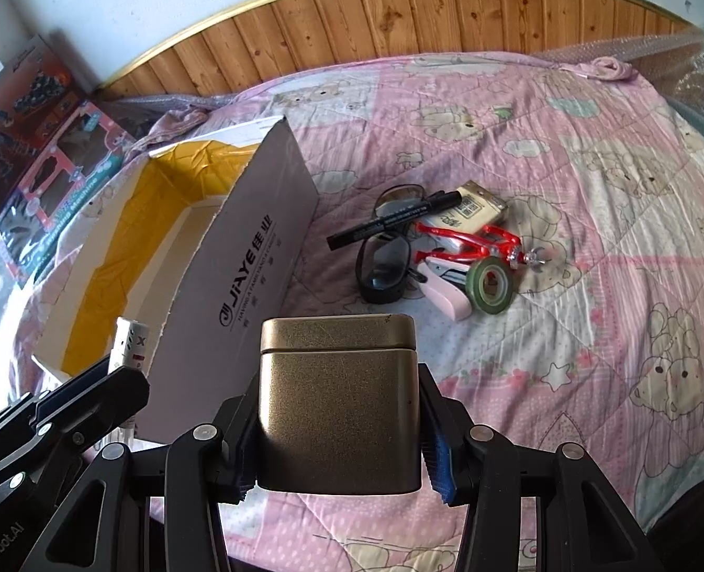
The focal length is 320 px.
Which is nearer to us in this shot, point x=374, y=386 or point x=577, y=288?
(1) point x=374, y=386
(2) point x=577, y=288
(1)
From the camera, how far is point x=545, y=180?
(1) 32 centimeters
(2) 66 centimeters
(1)
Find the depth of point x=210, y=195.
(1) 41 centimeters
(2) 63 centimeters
(1)
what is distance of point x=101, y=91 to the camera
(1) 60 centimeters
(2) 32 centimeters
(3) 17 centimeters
(1)
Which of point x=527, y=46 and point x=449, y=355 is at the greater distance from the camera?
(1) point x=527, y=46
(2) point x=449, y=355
(1)
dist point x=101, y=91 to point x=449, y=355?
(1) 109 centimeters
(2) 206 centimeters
(1)
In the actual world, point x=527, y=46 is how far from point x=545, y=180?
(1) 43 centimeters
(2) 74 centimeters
(1)
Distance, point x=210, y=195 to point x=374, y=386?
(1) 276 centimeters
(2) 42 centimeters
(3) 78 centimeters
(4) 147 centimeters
(2)
